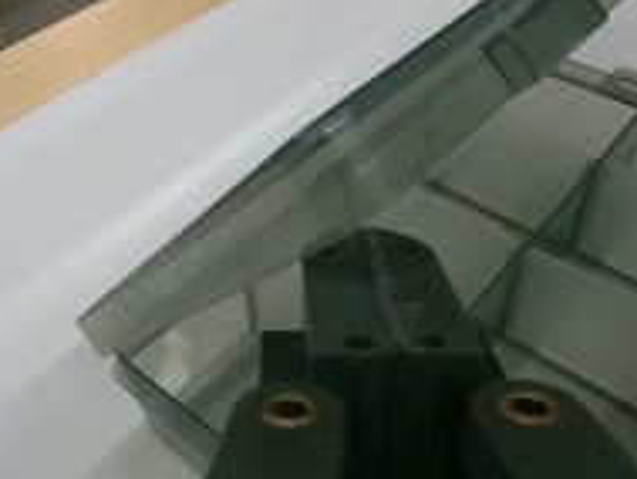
- how far away is pixel (x=214, y=55) from pixel (x=25, y=166)
[inches]
= 4.4
- So how far is pixel (x=119, y=193) from pixel (x=89, y=173) in inches?
= 0.8
- I want to know how far pixel (x=126, y=207) is from pixel (x=35, y=254). [inches]
= 1.5
- Pixel (x=214, y=55) farther than pixel (x=126, y=207) by in inches?
= 3.1
- Which object, pixel (x=18, y=48) or pixel (x=89, y=173), has more distance to the camera?
= pixel (x=18, y=48)
